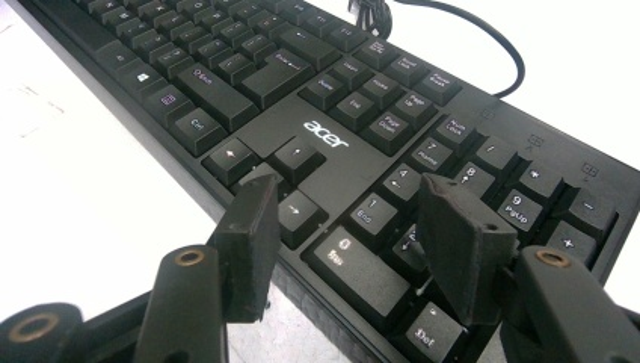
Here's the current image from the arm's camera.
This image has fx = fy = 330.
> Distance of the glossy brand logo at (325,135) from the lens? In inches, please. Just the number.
5.7
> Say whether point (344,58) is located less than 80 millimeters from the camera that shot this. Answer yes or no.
no
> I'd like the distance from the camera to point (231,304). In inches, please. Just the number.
2.8
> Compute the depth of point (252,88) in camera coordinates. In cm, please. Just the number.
15.7
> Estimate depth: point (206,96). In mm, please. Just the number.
155
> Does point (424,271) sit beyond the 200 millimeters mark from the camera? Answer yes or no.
no
